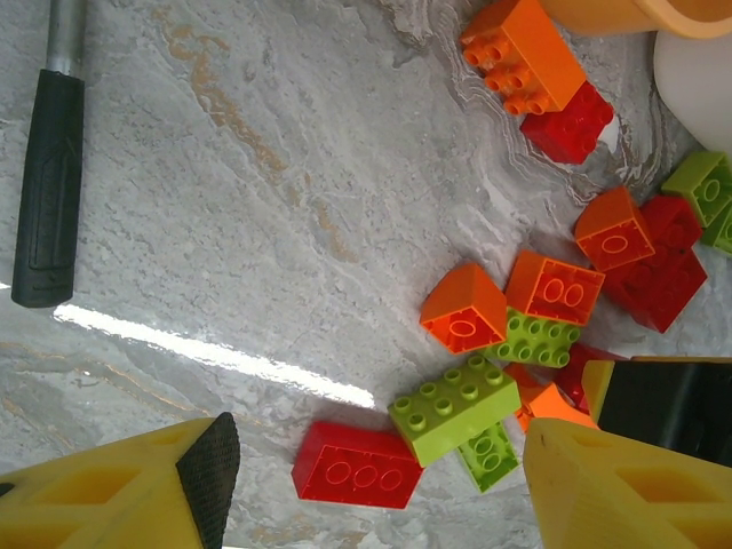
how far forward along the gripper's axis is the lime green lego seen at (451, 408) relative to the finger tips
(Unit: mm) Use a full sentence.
The axial distance from the jaws to the lime green lego seen at (451, 408) is 108 millimeters.
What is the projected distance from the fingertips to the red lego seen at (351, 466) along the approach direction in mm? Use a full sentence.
Measured along the approach axis, the fingertips are short of the red lego seen at (351, 466) by 91 millimeters.
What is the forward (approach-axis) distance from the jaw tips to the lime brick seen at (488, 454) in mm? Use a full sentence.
The gripper's remaining advance to be level with the lime brick seen at (488, 454) is 130 millimeters.
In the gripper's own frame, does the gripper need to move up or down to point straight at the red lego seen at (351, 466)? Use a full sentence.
In the gripper frame, the vertical direction toward the red lego seen at (351, 466) is down.
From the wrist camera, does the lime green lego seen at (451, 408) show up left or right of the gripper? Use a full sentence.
The lime green lego seen at (451, 408) lies to the gripper's right.
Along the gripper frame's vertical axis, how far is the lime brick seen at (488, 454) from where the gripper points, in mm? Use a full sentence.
The up/down offset of the lime brick seen at (488, 454) from the tool axis, in the gripper's frame, is 144 millimeters down.
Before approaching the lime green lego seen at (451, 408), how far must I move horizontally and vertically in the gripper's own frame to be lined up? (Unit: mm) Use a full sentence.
To line the gripper up with the lime green lego seen at (451, 408) in its own frame, it should move 38 millimeters right and 87 millimeters down.
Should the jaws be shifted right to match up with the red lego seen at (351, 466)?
No
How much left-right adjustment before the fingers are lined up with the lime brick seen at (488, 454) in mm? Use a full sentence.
The left/right gap between the gripper fingers and the lime brick seen at (488, 454) measures 69 millimeters right.
